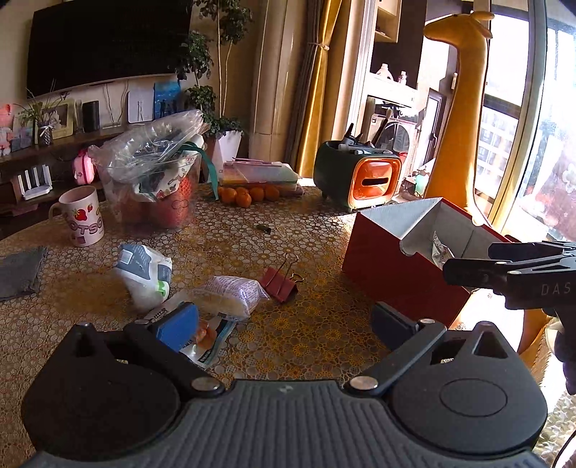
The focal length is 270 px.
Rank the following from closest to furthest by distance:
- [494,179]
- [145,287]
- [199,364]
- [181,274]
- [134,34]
[199,364] < [145,287] < [181,274] < [134,34] < [494,179]

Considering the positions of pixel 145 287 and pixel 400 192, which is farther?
pixel 400 192

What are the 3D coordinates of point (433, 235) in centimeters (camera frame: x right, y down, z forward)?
(34.4, -1.0, 55.6)

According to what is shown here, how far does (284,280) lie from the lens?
37.6 cm

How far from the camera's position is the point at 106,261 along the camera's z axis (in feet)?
1.279

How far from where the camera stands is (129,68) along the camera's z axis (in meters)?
1.303

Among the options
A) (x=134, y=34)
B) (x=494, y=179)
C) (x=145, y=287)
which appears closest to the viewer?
(x=145, y=287)

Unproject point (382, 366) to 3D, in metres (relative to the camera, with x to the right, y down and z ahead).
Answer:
(0.028, 0.036, 0.067)

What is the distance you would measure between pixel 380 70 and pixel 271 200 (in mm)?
2042

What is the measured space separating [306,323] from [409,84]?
2430mm

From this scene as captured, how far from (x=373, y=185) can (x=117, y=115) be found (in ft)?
6.063

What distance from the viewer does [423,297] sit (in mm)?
309

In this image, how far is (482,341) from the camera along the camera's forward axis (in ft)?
0.244

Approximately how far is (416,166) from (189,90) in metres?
2.189

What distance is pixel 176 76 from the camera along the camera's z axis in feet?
5.137

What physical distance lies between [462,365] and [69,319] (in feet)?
1.374

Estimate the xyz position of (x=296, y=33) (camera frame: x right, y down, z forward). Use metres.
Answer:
(0.078, -1.368, 1.405)

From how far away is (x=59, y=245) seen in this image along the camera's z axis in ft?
1.309

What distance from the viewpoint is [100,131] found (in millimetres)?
1379

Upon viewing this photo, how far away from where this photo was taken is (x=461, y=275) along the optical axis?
0.158 metres

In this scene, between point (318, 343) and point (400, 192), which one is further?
point (400, 192)

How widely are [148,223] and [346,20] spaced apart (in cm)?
173.4

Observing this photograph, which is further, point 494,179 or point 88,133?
point 494,179
